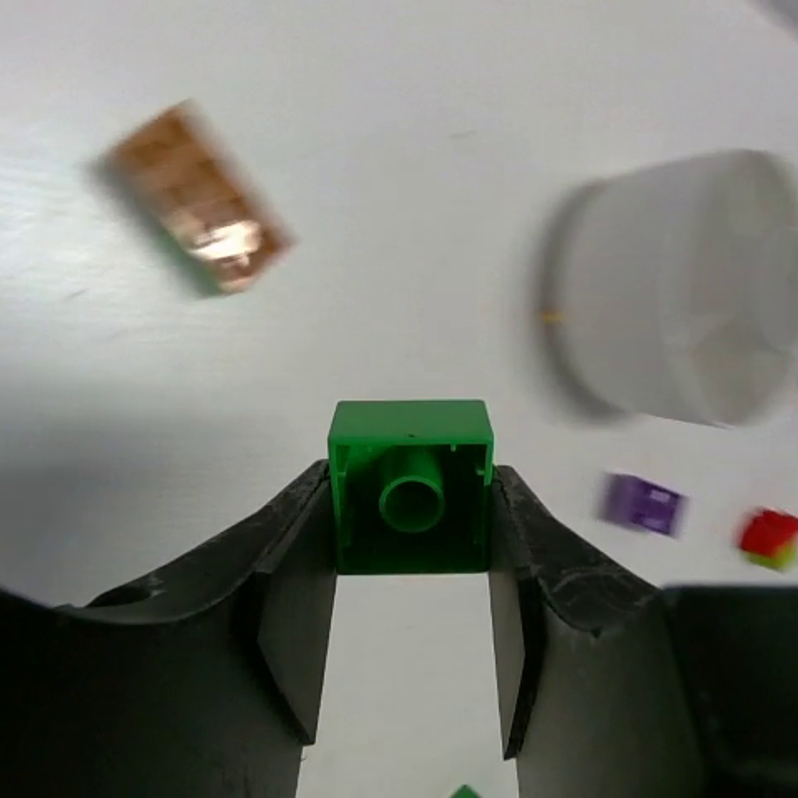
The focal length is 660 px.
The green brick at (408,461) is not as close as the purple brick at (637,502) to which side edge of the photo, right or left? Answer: Right
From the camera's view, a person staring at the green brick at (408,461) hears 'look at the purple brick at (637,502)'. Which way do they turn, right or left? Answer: Right
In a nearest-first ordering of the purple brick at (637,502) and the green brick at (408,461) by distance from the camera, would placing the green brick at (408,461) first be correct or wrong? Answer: Correct
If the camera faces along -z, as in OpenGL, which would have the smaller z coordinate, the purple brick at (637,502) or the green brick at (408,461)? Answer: The purple brick
